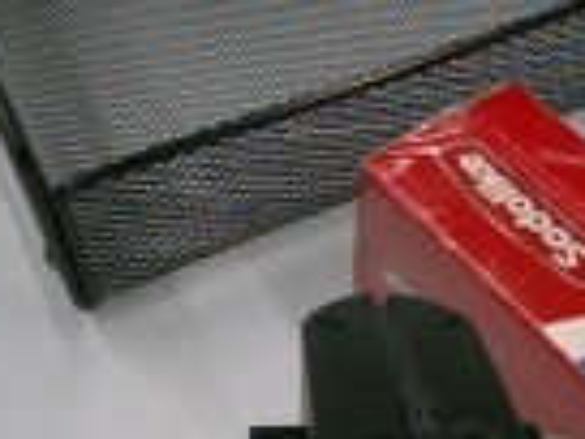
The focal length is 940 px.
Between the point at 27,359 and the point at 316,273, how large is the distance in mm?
88

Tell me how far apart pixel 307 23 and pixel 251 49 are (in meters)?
0.024

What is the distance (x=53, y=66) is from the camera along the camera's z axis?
342 mm

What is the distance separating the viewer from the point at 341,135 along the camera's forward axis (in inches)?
10.22

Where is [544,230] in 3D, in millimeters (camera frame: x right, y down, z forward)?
(60, 3, 224)

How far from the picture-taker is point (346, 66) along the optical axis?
34.0 cm

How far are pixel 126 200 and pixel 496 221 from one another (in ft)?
0.302

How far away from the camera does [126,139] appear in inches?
12.59

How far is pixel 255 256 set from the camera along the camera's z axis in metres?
0.288

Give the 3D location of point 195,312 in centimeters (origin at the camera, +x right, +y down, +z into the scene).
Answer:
(-2.8, 2.8, 27.5)

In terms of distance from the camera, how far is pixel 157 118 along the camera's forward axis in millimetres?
326

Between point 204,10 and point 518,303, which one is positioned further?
point 204,10

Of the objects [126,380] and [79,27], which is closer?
[126,380]

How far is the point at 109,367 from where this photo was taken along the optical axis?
0.263 metres

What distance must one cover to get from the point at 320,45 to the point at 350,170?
0.283 ft

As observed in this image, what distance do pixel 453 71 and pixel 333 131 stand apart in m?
0.037

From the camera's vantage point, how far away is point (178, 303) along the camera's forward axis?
0.277m

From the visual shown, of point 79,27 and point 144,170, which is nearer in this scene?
point 144,170

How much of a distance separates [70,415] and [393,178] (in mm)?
109

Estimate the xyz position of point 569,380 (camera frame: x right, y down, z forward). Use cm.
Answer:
(6.1, 3.5, 20.2)

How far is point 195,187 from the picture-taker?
248 mm
